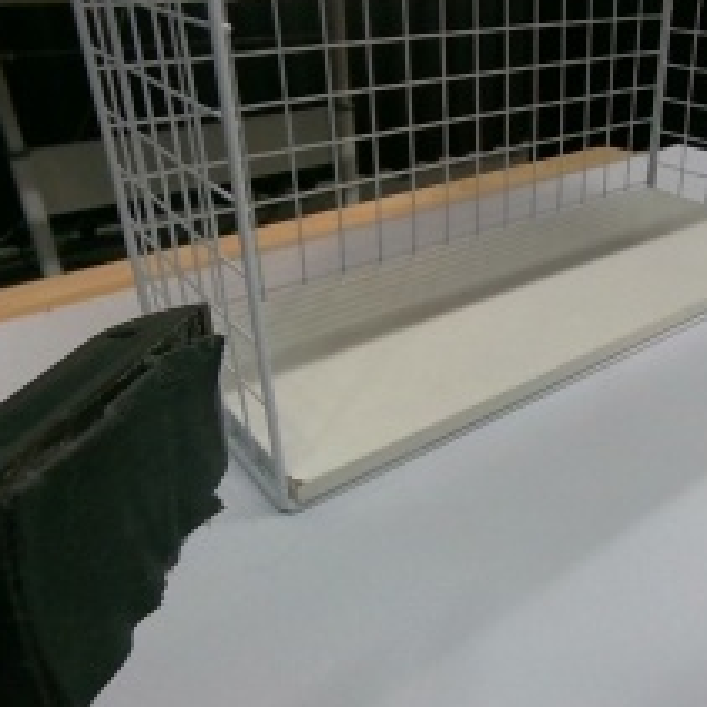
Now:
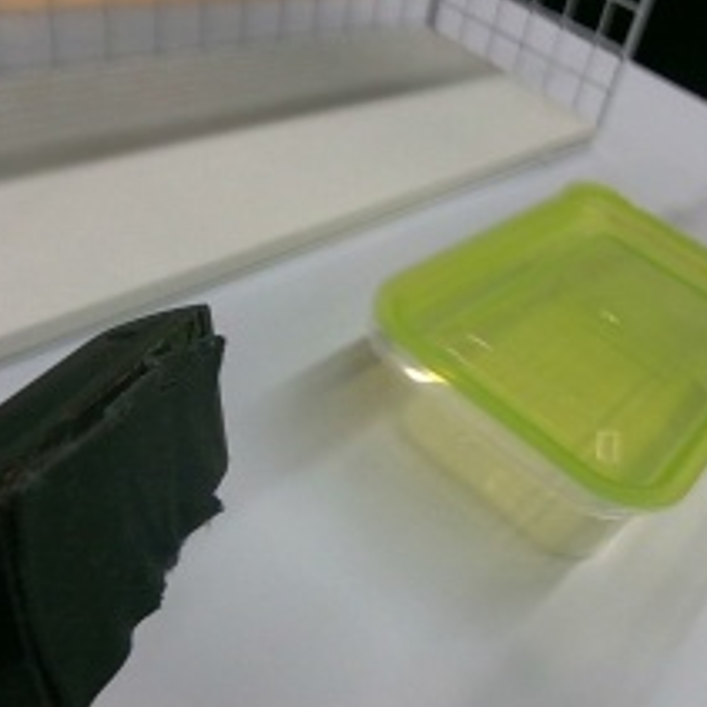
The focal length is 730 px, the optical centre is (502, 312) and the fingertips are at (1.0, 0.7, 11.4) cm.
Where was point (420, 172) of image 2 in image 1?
[669, 301]
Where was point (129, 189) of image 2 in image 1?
[449, 339]
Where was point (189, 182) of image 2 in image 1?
[490, 329]
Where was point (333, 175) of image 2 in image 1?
[598, 312]
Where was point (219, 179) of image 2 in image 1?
[512, 324]
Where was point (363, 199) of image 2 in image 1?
[626, 327]
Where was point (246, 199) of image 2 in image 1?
[535, 337]
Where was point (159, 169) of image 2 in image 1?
[466, 322]
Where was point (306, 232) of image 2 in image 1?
[586, 357]
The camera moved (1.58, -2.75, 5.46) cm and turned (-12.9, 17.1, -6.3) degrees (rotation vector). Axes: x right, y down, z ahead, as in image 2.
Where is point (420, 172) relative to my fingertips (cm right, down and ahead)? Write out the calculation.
Match in image 1: (669, 301)
Lens distortion: small
Without the rotation = (669, 301) rotated by (12.9, -17.1, 6.3) degrees = (459, 141)
Shift in x = 459 − 420 = 39 px
Pixels from centre = 459 − 502 = -43 px
Depth = (focal length × move right − pixels from centre × move ahead) / shift = (730 × 1.58 − (-43) × 5.46) / 39 = (1153.4 − (-234.78)) / 39 = 1388.18 / 39 = 35.6 cm
Right of the camera = (x − centre x) × depth / focal length = (420 − 502) × 35.6 / 730 = -4.0 cm
Down from the camera = (y − centre y) × depth / focal length = (172 − 312) × 35.6 / 730 = -6.8 cm
Offset = (right, down, depth) − fingertips = (-4.0, -6.8, 35.6) − (1.0, 0.7, 11.4) = (-5.0, -7.5, 24.2) cm
Would closing now pinch that exact spot? no
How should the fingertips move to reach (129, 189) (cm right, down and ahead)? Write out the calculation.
Match in image 1: (449, 339)
Lens distortion: small
Without the rotation = (449, 339) rotated by (12.9, -17.1, 6.3) degrees = (221, 149)
Shift in x = 221 − 129 = 92 px
Pixels from centre = 221 − 502 = -281 px
Depth = (focal length × move right − pixels from centre × move ahead) / shift = (730 × 1.58 − (-281) × 5.46) / 92 = (1153.4 − (-1534.26)) / 92 = 2687.66 / 92 = 29.2 cm
Right of the camera = (x − centre x) × depth / focal length = (129 − 502) × 29.2 / 730 = -14.9 cm
Down from the camera = (y − centre y) × depth / focal length = (189 − 312) × 29.2 / 730 = -4.9 cm
Offset = (right, down, depth) − fingertips = (-14.9, -4.9, 29.2) − (1.0, 0.7, 11.4) = (-15.9, -5.6, 17.8) cm
Would closing now pinch that exact spot? no
